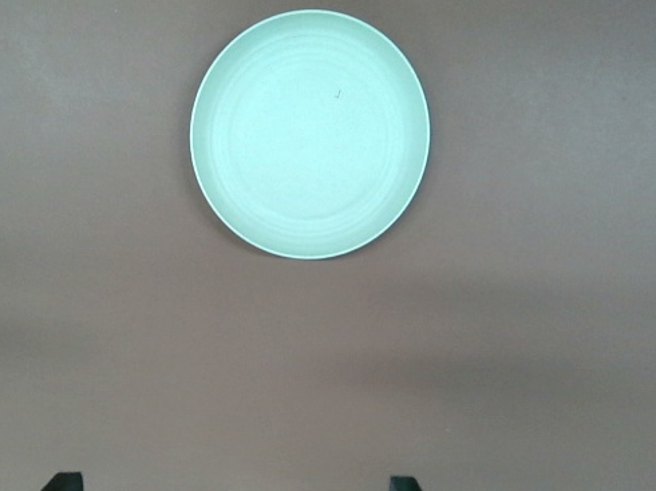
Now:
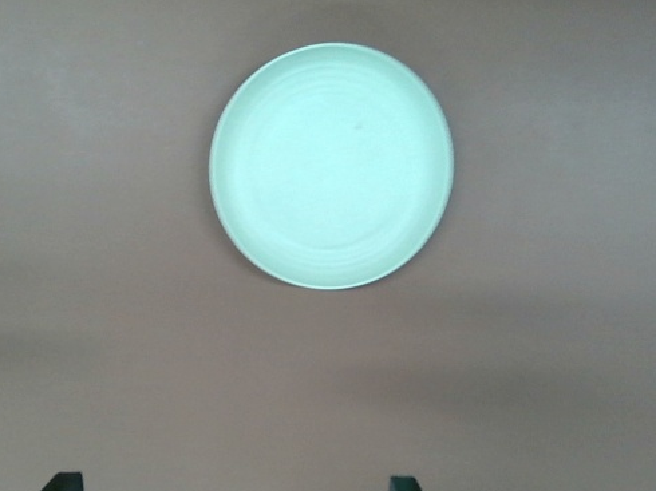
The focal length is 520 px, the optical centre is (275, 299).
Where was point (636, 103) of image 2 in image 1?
[611, 71]
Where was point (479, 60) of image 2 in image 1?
[457, 28]
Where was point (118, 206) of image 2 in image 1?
[98, 178]
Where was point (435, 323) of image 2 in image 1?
[416, 291]
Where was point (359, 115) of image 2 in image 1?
[338, 84]
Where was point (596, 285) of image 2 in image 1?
[572, 252]
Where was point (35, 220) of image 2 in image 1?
[14, 192]
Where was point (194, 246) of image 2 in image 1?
[176, 218]
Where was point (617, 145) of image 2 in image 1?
[593, 112]
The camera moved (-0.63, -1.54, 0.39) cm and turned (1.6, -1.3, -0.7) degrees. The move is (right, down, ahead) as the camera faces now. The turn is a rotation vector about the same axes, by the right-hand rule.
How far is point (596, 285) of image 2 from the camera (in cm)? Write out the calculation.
Same point in image 1: (572, 252)
Lens distortion: small
Corrected for the turn = (572, 252) rotated by (-1.6, 1.3, 0.7) degrees = (588, 270)
Parallax in y = 270 - 285 = -15 px
Pixels from centre = 270 - 299 = -29 px
Depth = (focal length * move down - pixels from centre * move ahead) / parallax = (520 * (-1.54) - (-29) * 0.39) / (-15) = (-800.8 - (-11.31)) / (-15) = -789.49 / (-15) = 52.6 cm
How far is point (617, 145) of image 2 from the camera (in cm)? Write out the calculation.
Same point in image 1: (593, 112)
Lens distortion: small
Corrected for the turn = (593, 112) rotated by (-1.6, 1.3, 0.7) degrees = (608, 130)
Parallax in y = 130 - 145 = -15 px
Pixels from centre = 130 - 299 = -169 px
Depth = (focal length * move down - pixels from centre * move ahead) / parallax = (520 * (-1.54) - (-169) * 0.39) / (-15) = (-800.8 - (-65.91)) / (-15) = -734.89 / (-15) = 49.0 cm
